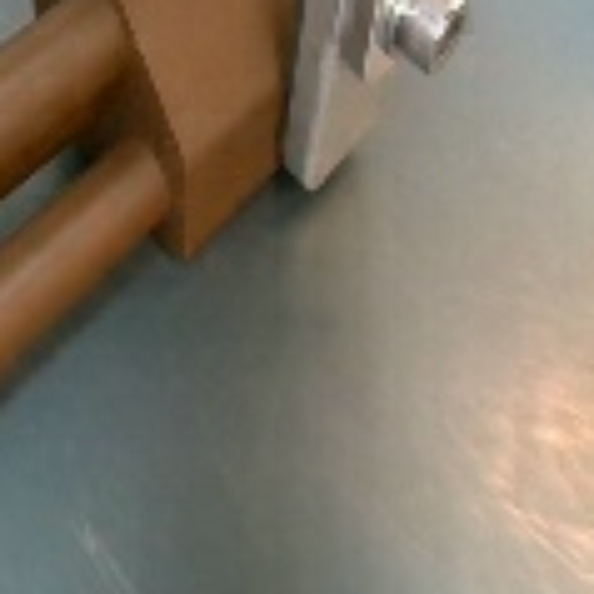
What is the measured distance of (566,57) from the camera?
16.9 cm

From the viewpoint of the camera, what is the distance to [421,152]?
0.152m

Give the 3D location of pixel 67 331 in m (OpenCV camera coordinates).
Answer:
(-0.038, 0.004, 0.125)

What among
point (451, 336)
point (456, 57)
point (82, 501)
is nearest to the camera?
point (82, 501)

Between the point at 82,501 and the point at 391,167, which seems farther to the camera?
the point at 391,167

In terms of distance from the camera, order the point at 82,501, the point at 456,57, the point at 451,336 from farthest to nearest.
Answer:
the point at 456,57
the point at 451,336
the point at 82,501

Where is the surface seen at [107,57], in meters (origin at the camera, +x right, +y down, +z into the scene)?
(-0.030, -0.029, 0.121)

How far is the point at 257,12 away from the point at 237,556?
0.219 feet

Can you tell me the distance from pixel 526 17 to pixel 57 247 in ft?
0.360

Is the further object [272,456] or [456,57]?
[456,57]

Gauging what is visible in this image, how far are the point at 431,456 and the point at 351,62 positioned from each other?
0.047 m

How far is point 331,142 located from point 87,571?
0.067 meters

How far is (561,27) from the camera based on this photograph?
0.569 feet

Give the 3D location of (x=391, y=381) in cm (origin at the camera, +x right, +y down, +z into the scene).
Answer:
(1.4, 1.0, 12.8)

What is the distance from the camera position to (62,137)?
12.2 centimetres

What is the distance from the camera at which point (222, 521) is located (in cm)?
11.4

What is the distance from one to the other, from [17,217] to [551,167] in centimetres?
9.9

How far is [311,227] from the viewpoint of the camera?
14.1 centimetres

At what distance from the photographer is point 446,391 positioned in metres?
0.128

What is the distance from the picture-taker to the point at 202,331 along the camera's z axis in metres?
0.128

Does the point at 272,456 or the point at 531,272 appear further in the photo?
the point at 531,272

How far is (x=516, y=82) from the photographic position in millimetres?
164
